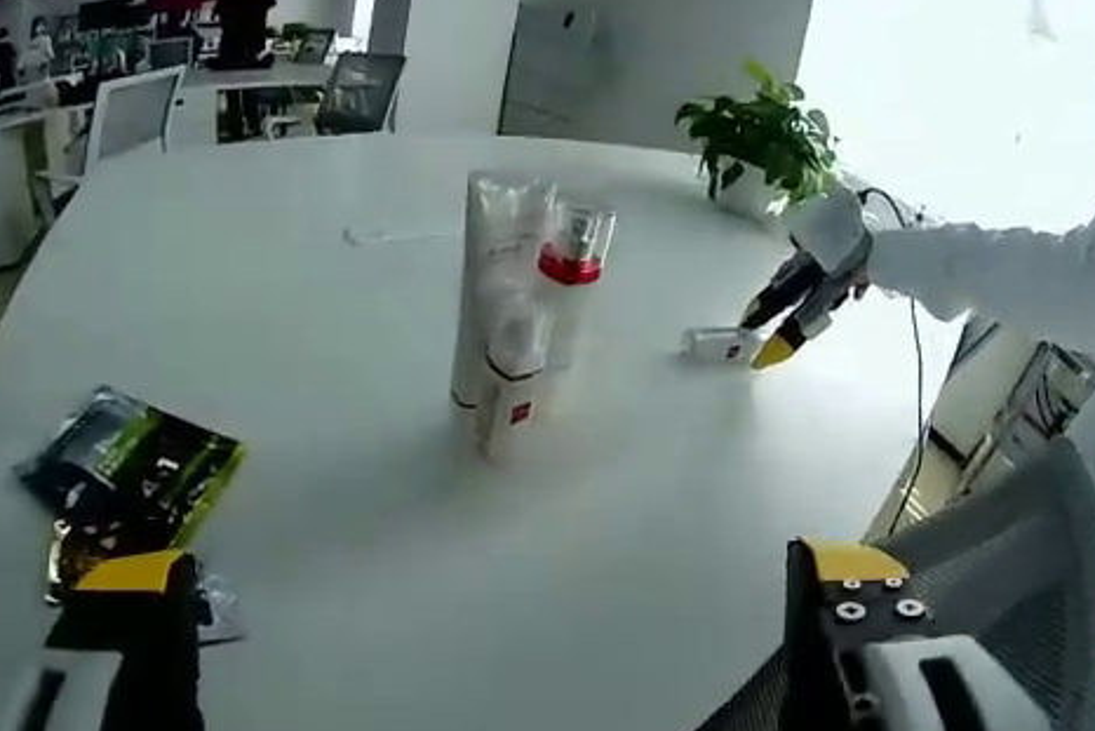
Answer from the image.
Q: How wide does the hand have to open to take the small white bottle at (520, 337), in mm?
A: 36 mm
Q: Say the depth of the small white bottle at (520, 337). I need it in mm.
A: 274 mm
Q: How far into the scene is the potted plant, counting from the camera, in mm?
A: 895 mm
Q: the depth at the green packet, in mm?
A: 246 mm
